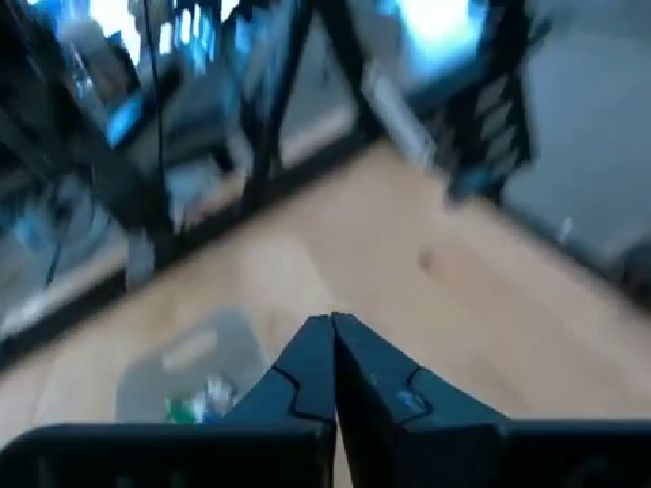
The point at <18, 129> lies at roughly 11 inches from the camera.
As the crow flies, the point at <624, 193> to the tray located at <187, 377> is 58 inches.
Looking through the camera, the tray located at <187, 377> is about 15 inches away.
